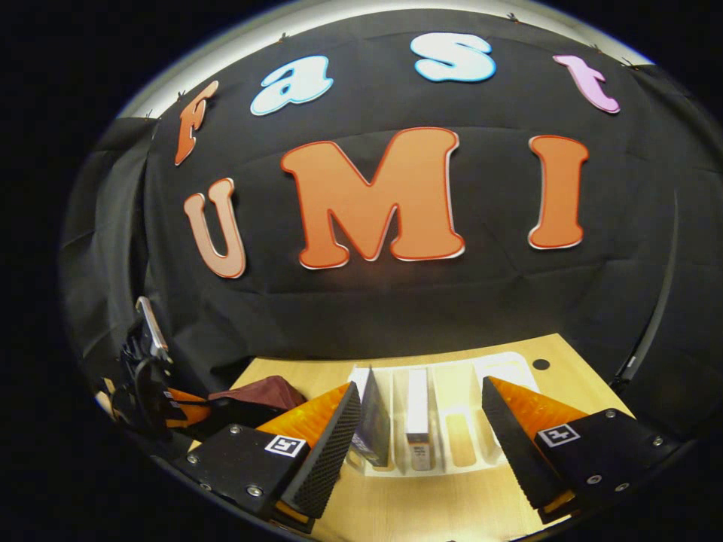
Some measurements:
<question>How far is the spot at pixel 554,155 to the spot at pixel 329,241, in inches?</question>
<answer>22.1 in</answer>
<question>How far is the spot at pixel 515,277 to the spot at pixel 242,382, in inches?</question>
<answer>37.5 in</answer>
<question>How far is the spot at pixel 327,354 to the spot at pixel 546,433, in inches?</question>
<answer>29.3 in</answer>
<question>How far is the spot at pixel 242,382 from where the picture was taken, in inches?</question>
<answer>27.9 in</answer>
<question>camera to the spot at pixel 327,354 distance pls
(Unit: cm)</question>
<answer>73.4 cm</answer>
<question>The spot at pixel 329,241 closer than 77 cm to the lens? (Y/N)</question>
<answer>Y</answer>
